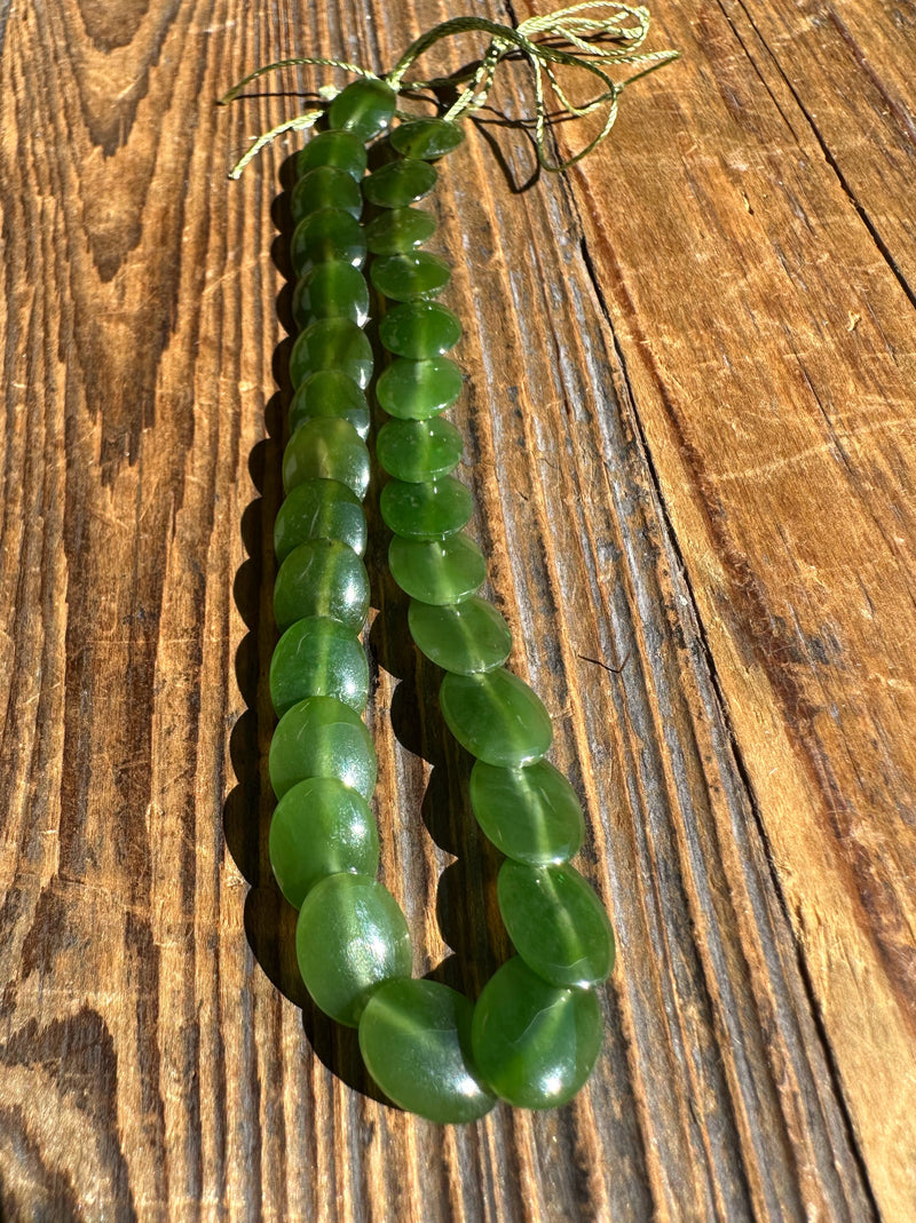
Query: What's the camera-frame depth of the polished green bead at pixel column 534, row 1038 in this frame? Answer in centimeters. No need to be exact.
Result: Estimated at 19 cm.
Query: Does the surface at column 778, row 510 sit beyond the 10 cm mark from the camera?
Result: Yes.
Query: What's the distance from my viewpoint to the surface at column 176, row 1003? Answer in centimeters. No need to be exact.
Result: 21 cm or so.
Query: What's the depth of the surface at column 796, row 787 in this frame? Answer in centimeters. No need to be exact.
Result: The camera is 23 cm from the surface at column 796, row 787.
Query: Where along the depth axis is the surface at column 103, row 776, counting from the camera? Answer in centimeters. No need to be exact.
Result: About 23 cm from the camera.
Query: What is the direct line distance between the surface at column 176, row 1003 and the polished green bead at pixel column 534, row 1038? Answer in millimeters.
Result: 50 mm or so.
